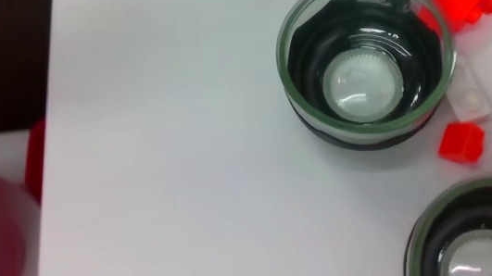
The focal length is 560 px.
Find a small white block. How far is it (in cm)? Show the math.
Location: (468, 101)
Endpoints: (448, 100), (477, 84)
Span in pixels = √((477 - 448)² + (100 - 84)²) = 33 px
Physical span ≈ 1.6 cm
Distance from the camera = focal length × physical span / span in pixels = 560 × 1.6 / 33 = 27.2 cm
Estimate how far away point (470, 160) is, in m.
0.257
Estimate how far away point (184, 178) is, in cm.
28.0
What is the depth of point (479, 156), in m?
0.269
